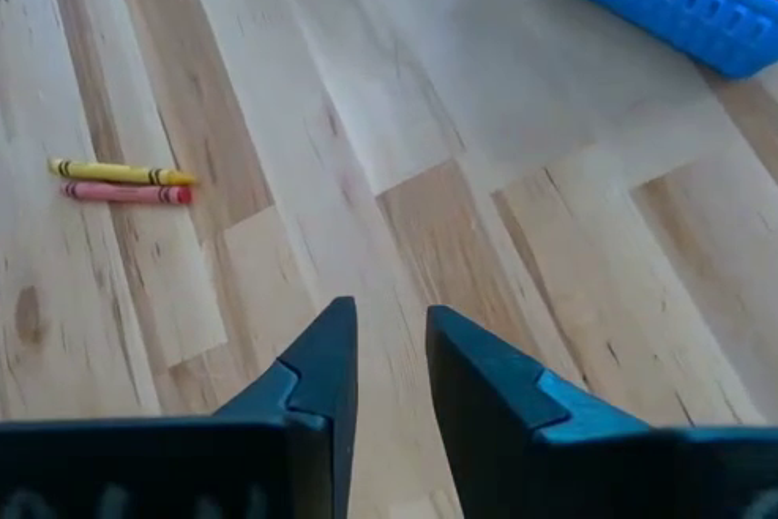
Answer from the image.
| left/right shift for the yellow crayon near column 84, row 171 | left: 155 mm |
| tool-frame move to the blue basket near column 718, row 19 | right: 105 mm, up: 63 mm, forward: 79 mm |
| fingertip approach offset of the yellow crayon near column 84, row 171 | 170 mm |
